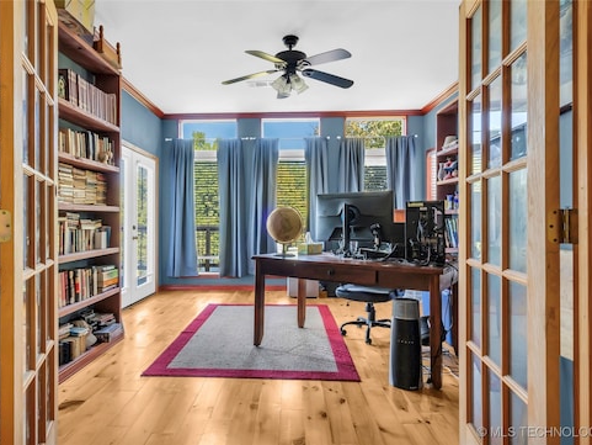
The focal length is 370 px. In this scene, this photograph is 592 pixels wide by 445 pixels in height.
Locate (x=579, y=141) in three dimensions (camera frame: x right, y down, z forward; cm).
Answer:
(67, -19, 92)

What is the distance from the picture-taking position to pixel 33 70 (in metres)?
1.12

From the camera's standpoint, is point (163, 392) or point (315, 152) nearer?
point (163, 392)

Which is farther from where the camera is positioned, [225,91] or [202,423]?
[225,91]

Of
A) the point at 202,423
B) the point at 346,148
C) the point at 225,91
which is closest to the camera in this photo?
the point at 202,423

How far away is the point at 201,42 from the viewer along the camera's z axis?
10.6 ft

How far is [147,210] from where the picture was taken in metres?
5.01

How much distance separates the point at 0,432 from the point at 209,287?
4.46 meters

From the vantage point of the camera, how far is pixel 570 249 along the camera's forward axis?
1.00 metres

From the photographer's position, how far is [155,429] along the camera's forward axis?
5.68ft

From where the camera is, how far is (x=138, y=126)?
450 cm

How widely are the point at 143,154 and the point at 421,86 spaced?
3540 millimetres

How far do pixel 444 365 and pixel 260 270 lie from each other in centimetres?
146

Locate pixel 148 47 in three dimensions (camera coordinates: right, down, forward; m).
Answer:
(-1.35, -1.59, 3.28)

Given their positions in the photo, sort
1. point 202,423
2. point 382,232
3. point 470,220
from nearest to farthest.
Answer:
point 470,220 → point 202,423 → point 382,232

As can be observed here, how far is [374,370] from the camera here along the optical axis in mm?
2514

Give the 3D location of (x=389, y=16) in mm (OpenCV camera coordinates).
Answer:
(723, -1610, 2940)

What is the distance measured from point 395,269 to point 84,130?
8.54 feet

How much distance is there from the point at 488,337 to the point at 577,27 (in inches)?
36.8

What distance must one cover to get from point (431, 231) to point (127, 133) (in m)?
3.53

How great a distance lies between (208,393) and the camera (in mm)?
2101

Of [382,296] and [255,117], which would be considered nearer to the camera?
[382,296]

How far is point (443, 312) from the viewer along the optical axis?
3456 mm
